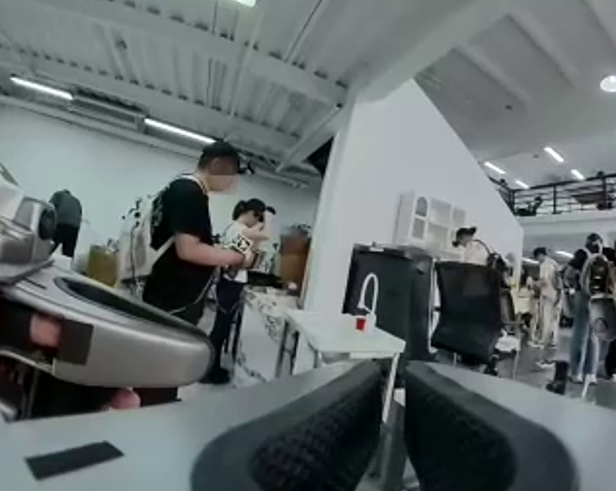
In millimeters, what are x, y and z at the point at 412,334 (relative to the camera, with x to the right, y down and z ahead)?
(736, 666, 2026)

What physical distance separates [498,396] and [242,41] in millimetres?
3262

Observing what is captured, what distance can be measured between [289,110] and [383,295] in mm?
2858

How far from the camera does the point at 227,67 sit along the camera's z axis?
3.113 meters

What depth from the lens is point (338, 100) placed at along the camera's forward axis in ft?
9.405

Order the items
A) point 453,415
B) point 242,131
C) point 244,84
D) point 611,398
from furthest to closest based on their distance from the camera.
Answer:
point 242,131 > point 244,84 > point 611,398 > point 453,415

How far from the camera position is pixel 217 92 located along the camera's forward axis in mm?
3774

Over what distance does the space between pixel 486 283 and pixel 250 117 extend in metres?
3.979

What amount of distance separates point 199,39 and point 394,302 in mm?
2950

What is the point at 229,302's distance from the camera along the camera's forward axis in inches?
97.89

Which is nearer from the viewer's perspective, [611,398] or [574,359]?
[611,398]

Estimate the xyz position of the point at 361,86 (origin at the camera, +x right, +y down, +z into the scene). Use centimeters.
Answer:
(44.5, -148.2, 248.1)

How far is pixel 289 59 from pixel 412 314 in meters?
2.626

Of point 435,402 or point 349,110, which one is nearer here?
point 435,402

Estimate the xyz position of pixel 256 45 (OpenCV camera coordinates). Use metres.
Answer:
(-0.593, -1.908, 2.564)

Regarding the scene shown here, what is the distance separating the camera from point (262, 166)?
489.9 centimetres

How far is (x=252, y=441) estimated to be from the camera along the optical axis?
0.066m

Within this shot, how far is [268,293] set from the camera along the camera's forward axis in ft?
8.555

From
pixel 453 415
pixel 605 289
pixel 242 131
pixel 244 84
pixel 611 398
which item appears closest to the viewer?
pixel 453 415

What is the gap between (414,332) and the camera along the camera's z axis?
6.659ft

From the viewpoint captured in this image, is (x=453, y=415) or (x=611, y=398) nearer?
(x=453, y=415)

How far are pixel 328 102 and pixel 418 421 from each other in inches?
124.89

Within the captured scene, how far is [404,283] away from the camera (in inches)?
81.68
